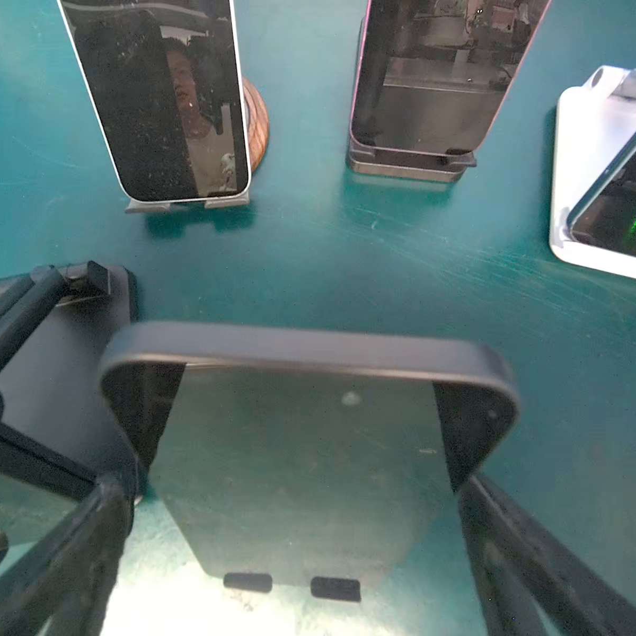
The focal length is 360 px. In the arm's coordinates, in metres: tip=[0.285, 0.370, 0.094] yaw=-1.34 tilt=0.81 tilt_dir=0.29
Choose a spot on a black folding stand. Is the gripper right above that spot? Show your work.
Black folding stand: at (61, 341)
Spot straight below the gripper: (294, 481)
Error right in the image ≈ -0.125 m
Error up in the image ≈ 0.063 m
Image right, in the arm's axes = (cos(yaw), sin(yaw)) = (cos(-1.34), sin(-1.34)) = (0.229, -0.973)
Image up, in the arm's axes = (-sin(yaw), cos(yaw)) = (0.973, 0.229)
Move = error right · image right + error up · image up = -0.125 · (0.229, -0.973) + 0.063 · (0.973, 0.229) = (0.033, 0.136) m
Goal = tip + move = (0.285, 0.370) + (0.033, 0.136) = (0.318, 0.506) m
Length of the move = √(0.033² + 0.136²) = 0.140 m
Lined up (within 0.02 m)? 0.140 ≥ 0.02, so no
